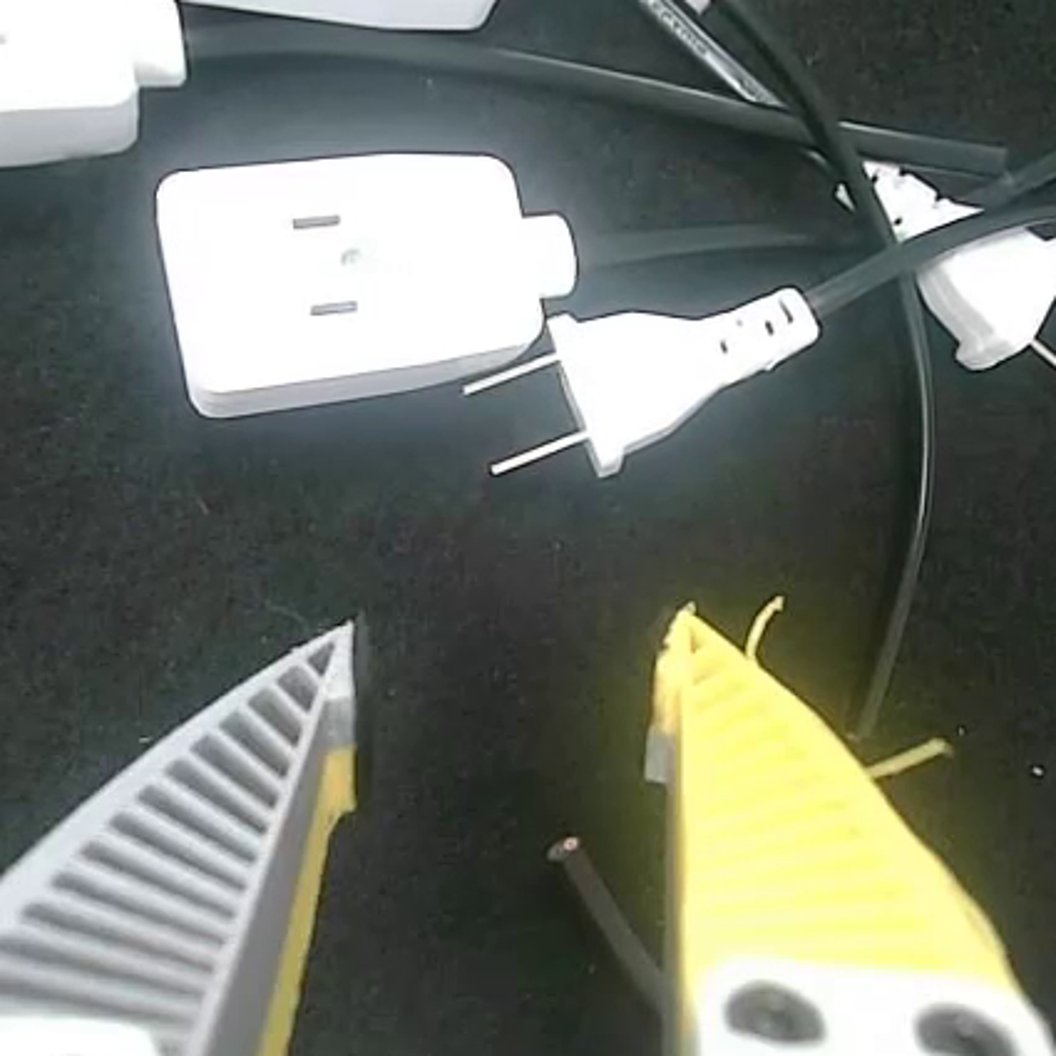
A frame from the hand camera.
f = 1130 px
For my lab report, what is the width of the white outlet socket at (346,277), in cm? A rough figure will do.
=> 3cm, roughly.
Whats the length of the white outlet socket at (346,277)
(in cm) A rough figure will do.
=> Estimated 6cm.
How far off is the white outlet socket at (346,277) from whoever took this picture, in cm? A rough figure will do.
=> Around 15cm.
